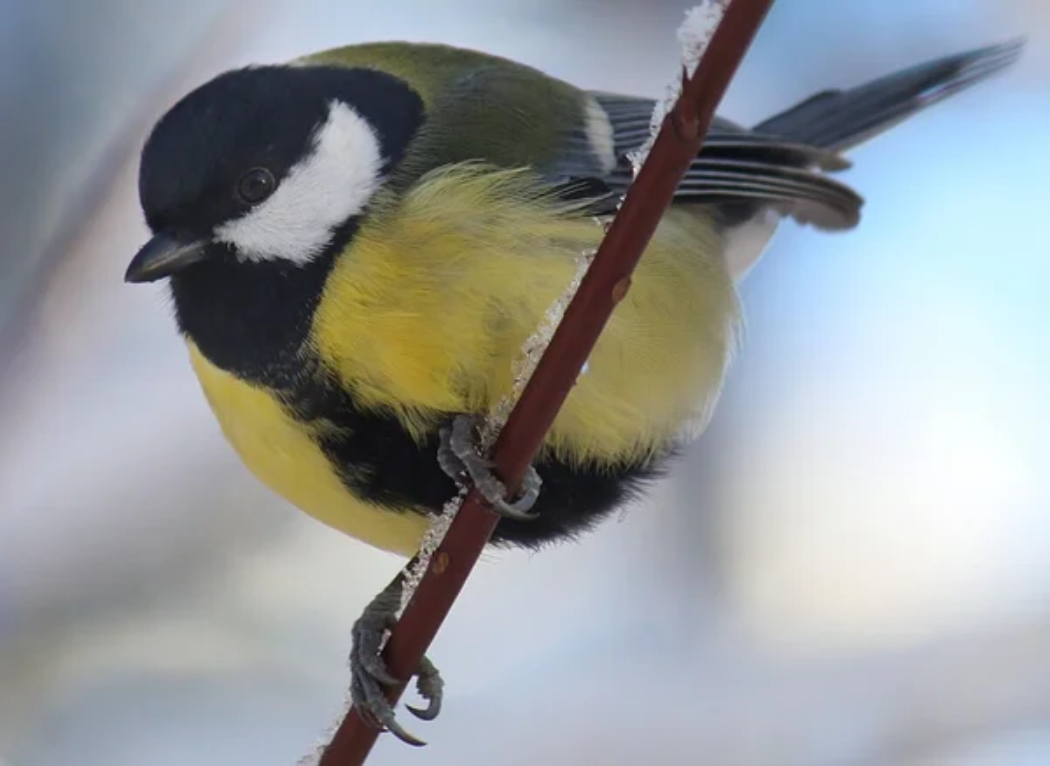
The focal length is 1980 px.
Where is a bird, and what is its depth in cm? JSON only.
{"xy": [454, 264], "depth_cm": 23.6}
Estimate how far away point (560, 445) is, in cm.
24.7
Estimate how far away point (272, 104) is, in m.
0.248
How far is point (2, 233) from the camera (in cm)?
31.9
